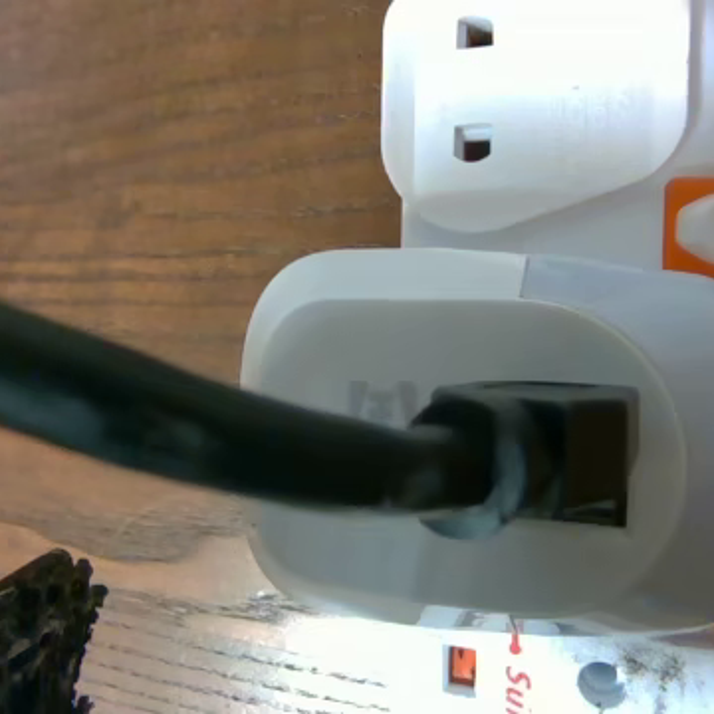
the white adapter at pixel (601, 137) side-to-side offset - 3 cm to the right
